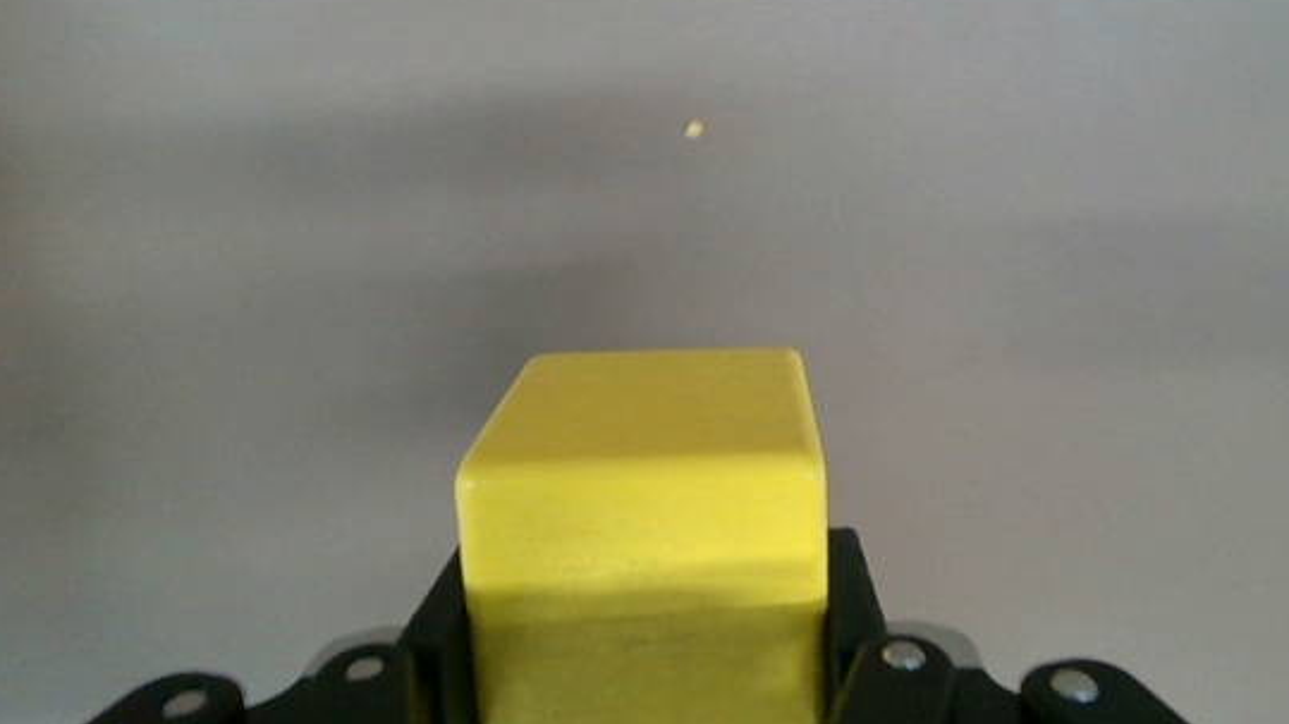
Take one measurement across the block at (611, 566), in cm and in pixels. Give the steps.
Real size ≈ 5.0 cm
Endpoints: (464, 571), (825, 561)
Size in pixels = √((825 - 464)² + (571 - 561)²) = 361 px
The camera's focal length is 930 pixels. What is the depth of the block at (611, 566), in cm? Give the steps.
Distance from the camera = focal length × real size / size in pixels = 930 × 5.0 / 361 = 12.9 cm
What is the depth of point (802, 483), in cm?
12.5
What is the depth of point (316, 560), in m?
0.350
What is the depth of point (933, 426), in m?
0.326
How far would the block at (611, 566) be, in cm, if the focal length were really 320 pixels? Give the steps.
Distance from the camera = focal length × real size / size in pixels = 320 × 5.0 / 361 = 4.4 cm
